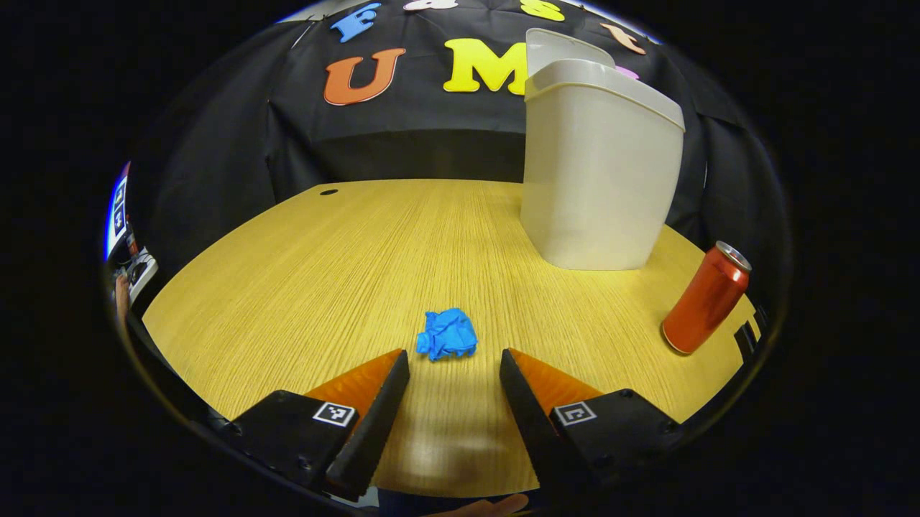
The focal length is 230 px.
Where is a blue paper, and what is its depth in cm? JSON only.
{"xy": [448, 336], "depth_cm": 14.0}
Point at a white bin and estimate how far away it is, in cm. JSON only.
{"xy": [605, 123], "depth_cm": 13.5}
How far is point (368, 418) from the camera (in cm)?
6.8
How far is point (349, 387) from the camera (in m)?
0.09
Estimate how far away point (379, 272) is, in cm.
22.1
